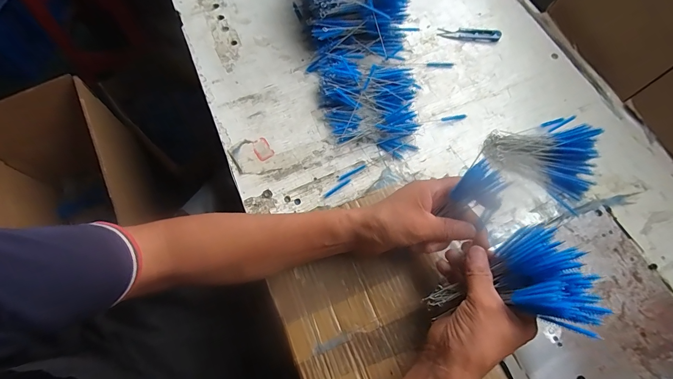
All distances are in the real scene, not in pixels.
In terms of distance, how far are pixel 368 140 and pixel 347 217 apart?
0.160 m

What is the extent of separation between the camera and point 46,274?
0.259 metres

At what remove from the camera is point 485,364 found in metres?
0.294

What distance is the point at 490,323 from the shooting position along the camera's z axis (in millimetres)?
293

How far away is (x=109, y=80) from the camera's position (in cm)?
115.9

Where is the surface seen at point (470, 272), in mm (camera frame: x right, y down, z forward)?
(135, 83, 329)

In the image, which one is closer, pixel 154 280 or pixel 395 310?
pixel 154 280

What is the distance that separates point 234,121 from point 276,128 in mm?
67

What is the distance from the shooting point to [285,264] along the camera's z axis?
0.384 meters

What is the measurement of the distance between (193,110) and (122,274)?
1.125 meters

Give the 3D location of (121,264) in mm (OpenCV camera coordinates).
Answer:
(-208, 73, 316)

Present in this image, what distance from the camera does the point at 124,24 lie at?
1.185m

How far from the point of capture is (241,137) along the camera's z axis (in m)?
0.490

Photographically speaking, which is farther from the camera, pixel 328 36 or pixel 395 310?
pixel 328 36

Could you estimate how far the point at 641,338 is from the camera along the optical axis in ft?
1.228

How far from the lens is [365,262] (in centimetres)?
41.7

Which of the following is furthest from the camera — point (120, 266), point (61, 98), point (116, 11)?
point (116, 11)

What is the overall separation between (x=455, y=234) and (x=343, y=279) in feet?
0.485

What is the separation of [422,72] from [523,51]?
183mm

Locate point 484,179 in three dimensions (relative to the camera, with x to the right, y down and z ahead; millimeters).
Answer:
(155, -11, 343)

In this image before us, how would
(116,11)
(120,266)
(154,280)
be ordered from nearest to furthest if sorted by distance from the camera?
1. (120,266)
2. (154,280)
3. (116,11)

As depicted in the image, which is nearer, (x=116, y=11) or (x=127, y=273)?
(x=127, y=273)

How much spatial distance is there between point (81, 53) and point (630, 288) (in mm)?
1772
